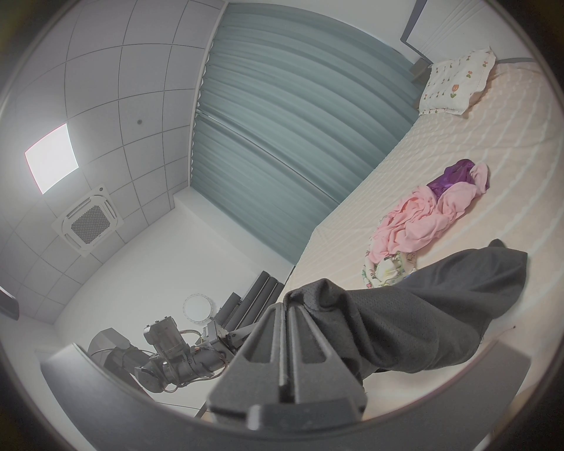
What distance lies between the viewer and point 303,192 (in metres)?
1.977

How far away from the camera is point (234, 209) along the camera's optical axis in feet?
9.238

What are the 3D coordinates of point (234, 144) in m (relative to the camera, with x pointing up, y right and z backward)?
(1.162, -0.674, -1.965)

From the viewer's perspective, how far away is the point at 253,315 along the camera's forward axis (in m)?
2.213

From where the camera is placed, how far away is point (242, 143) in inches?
74.75

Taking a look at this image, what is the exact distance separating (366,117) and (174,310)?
3.639 meters

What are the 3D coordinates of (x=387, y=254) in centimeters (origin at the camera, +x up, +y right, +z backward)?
(-7.8, 29.4, -36.8)

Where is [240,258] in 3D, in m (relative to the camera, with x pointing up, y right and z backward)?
(-0.629, -0.788, -2.837)

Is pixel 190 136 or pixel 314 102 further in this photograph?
pixel 190 136

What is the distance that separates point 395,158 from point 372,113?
675 millimetres

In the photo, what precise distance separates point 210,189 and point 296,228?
1.842m

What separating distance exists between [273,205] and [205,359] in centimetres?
222.8

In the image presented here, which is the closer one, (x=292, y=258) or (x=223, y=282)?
(x=223, y=282)

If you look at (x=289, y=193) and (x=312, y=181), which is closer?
(x=312, y=181)

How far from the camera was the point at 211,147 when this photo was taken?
2.162 meters

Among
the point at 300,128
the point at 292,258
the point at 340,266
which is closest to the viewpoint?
the point at 340,266

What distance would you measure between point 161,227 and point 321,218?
10.027 feet

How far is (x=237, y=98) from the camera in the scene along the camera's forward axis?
1522mm

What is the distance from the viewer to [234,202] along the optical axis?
269.9 centimetres

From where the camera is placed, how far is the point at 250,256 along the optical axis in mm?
2769

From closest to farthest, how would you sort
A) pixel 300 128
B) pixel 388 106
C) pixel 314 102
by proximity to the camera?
pixel 388 106
pixel 314 102
pixel 300 128

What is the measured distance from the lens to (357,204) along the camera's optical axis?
1022 millimetres

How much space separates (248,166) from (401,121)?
1949mm
